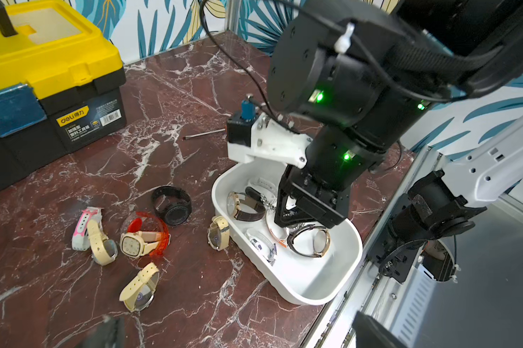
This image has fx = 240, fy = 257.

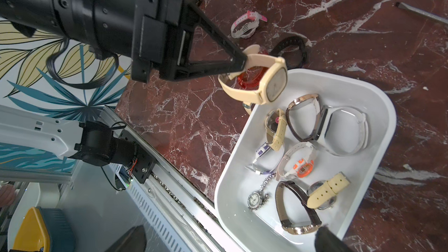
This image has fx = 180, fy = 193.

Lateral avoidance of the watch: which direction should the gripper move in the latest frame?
left
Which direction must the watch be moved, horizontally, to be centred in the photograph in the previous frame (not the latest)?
right
